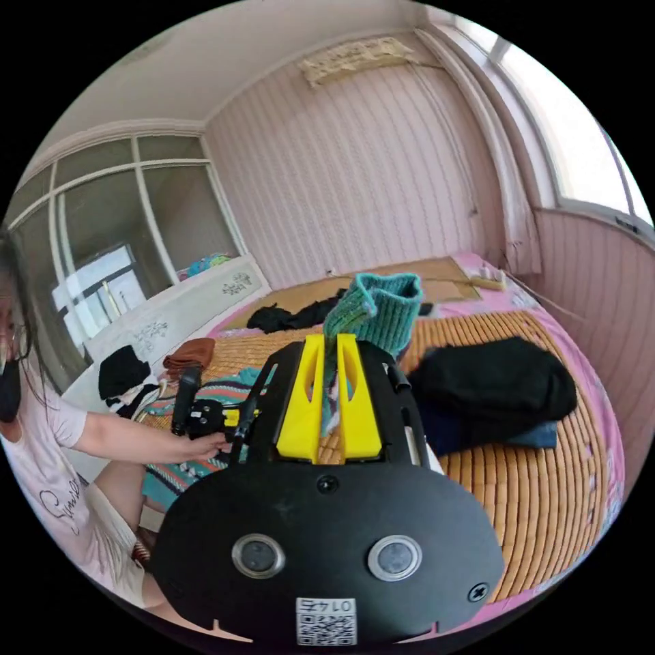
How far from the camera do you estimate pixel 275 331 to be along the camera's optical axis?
47.56 inches

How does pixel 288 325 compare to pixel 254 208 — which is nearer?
pixel 288 325

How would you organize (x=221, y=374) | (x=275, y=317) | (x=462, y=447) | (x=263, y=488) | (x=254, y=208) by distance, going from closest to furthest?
1. (x=263, y=488)
2. (x=462, y=447)
3. (x=221, y=374)
4. (x=275, y=317)
5. (x=254, y=208)

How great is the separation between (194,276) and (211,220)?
3.267ft

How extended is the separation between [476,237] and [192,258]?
3164 mm

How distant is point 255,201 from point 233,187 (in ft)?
1.372

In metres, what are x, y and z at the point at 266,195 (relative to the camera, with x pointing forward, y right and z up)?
(1.796, -0.701, 1.570)

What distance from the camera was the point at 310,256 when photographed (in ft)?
6.858

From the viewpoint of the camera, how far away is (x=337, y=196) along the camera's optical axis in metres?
1.620

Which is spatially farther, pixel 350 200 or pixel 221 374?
pixel 350 200

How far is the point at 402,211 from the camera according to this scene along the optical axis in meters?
1.513

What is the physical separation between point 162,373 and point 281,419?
1.782m

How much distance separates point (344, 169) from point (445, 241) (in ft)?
3.911

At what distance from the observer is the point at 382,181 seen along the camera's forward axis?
140.8cm

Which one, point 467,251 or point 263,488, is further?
point 467,251

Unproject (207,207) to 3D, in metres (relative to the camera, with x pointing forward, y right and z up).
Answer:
(1.873, -1.568, 1.632)

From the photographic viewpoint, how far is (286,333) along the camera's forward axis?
3.676ft

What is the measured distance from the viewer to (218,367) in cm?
101.3

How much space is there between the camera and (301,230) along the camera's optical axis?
194.5 cm

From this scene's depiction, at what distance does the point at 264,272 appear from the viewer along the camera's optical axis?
7.875ft

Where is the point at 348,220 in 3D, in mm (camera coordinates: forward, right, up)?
(1729, 217, 1127)

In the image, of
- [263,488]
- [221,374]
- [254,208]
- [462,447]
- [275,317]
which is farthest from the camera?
[254,208]

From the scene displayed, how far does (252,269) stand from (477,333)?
2.415 metres
